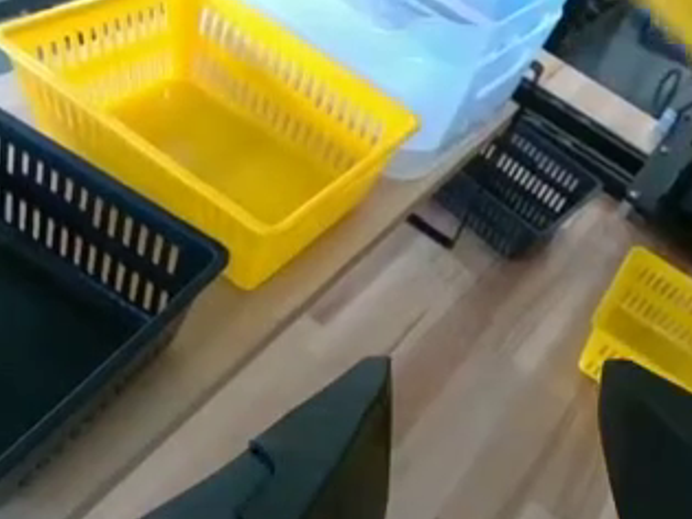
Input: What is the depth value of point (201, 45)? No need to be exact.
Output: Around 0.41 metres.
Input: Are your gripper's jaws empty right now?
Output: Yes, there is nothing between my gripper's jaws.
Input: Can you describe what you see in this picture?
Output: I see yellow and black slotted plastic baskets and some translucent bins around a wooden surface, with my dark gripper fingers in the foreground.
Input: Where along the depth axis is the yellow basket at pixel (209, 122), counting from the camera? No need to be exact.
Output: Around 0.40 metres.
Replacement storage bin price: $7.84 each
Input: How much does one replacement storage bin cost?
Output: One replacement storage bin costs $7.84.
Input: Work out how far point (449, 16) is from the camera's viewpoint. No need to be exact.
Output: Around 0.49 metres.
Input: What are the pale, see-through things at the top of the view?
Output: They look like translucent plastic bins stacked together.
